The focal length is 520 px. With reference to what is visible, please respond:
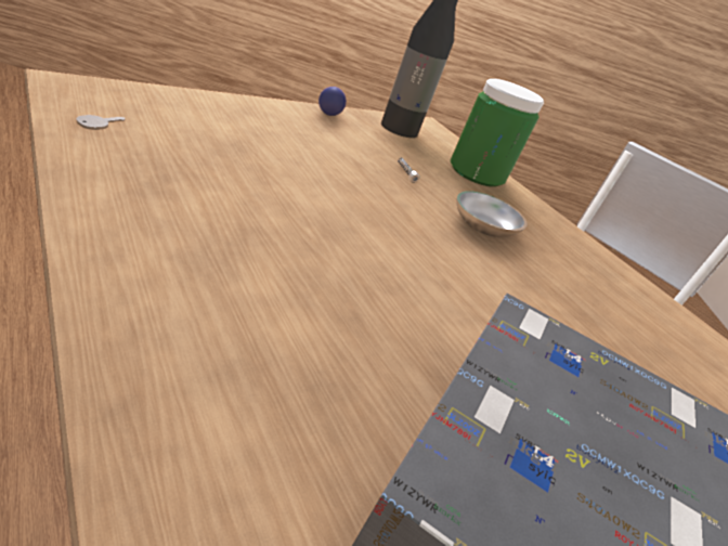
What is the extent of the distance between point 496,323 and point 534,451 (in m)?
0.097

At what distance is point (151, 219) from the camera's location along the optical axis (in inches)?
16.00

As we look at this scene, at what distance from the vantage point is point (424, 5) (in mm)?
2521

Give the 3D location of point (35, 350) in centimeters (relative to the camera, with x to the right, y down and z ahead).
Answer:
(-90.0, 21.2, 137.1)

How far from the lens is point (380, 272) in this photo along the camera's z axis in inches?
17.62

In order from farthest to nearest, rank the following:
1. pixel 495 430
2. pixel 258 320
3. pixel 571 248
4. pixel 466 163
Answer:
1. pixel 466 163
2. pixel 571 248
3. pixel 258 320
4. pixel 495 430

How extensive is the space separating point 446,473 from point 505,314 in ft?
0.478

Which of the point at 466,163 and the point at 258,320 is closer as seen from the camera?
the point at 258,320

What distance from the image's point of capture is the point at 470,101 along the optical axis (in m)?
2.760

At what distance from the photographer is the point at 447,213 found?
23.18 inches

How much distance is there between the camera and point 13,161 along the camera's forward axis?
2.044 m

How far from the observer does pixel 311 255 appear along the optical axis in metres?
0.436

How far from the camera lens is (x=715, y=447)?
11.88 inches

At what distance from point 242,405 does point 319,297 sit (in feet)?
0.401

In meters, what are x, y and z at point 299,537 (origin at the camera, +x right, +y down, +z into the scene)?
(-0.030, 0.124, 0.241)

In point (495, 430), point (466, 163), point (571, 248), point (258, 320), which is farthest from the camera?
point (466, 163)

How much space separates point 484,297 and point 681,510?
23.6 centimetres

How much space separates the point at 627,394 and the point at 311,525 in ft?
0.663

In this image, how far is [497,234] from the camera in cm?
55.4

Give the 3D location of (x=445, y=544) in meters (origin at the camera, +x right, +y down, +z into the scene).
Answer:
(0.032, 0.105, 0.201)

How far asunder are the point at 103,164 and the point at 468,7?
2.493m
